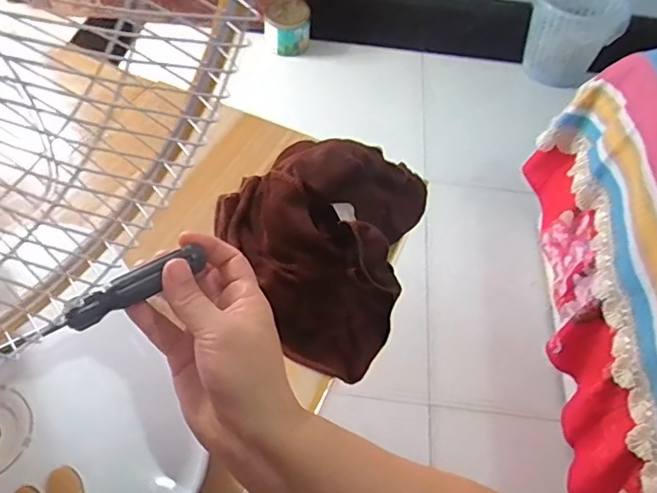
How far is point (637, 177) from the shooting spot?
2.956 ft

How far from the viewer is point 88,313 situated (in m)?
0.302

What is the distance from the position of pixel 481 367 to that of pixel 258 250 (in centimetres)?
69.3

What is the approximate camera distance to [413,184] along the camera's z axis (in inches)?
22.30

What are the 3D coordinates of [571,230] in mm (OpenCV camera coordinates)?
(464, -30, 1050)

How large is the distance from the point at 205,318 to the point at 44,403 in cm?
12.8

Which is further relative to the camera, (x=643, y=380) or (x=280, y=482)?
(x=643, y=380)

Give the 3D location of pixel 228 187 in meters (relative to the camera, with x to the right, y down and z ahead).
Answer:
(-0.104, -0.062, 0.573)

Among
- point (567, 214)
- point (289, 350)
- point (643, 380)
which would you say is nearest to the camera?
point (289, 350)

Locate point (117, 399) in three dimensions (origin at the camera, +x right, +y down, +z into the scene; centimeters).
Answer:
(-13.8, 10.0, 36.1)

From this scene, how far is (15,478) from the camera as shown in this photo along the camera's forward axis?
0.321m

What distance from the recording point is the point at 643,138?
2.884 ft

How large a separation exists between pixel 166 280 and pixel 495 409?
2.737 feet

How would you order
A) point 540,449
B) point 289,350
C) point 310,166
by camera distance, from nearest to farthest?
point 289,350, point 310,166, point 540,449

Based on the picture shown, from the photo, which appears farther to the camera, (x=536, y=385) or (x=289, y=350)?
(x=536, y=385)

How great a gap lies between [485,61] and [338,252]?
1.514m

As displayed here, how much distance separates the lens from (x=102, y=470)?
0.337 m

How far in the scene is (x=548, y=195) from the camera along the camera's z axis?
1150 millimetres

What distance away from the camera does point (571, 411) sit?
861mm

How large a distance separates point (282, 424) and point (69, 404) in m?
0.147

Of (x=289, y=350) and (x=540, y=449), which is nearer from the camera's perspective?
(x=289, y=350)

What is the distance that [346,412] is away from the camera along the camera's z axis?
1.014 meters

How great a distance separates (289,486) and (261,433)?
0.124ft
